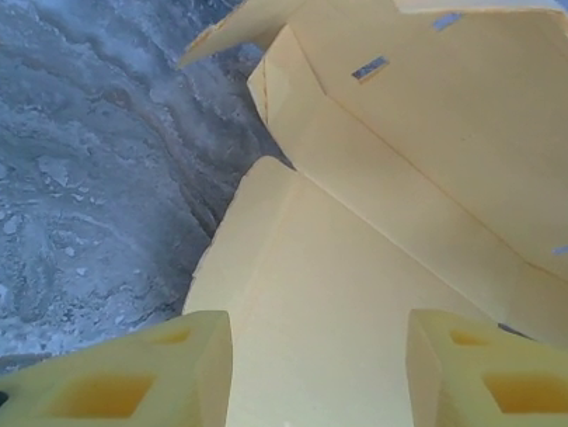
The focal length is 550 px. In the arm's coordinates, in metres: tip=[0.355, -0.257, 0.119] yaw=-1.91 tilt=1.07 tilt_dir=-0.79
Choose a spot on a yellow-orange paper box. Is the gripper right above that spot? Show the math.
Yellow-orange paper box: pixel (459, 118)
Going straight down, the gripper lands at: (109, 366)
Error right in the picture ~ 0.112 m
Error up in the picture ~ 0.098 m
Picture right, in the arm's axes = (cos(yaw), sin(yaw)) = (cos(-1.91), sin(-1.91)) = (-0.333, -0.943)
Picture up, in the arm's axes = (-sin(yaw), cos(yaw)) = (0.943, -0.333)
Move = error right * picture right + error up * picture up = 0.112 * (-0.333, -0.943) + 0.098 * (0.943, -0.333) = (0.055, -0.138) m
New position = tip + move = (0.355, -0.257) + (0.055, -0.138) = (0.410, -0.395) m
Distance to move = sqrt(0.055**2 + (-0.138)**2) = 0.149 m
Lined up (within 0.02 m)? 0.149 >= 0.02, so no
